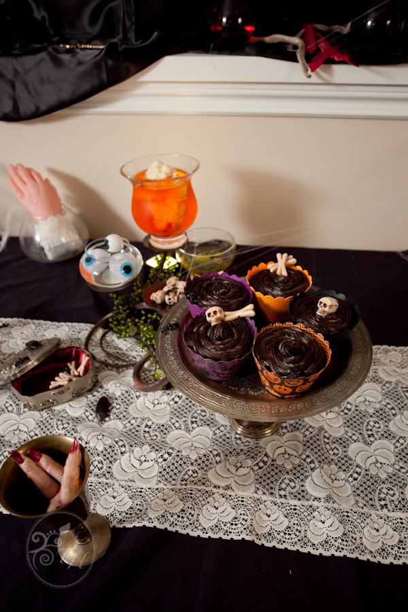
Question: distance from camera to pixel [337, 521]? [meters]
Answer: Roughly 0.473m.

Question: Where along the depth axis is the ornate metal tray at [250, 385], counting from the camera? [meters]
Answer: Roughly 0.506m.

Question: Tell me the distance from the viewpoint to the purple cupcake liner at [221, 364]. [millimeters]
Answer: Roughly 479mm.

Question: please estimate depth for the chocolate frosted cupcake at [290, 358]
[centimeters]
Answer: Roughly 46.6cm.

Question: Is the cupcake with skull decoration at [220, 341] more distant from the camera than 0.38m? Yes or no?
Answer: Yes.

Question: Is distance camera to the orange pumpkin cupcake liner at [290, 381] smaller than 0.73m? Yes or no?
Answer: Yes.

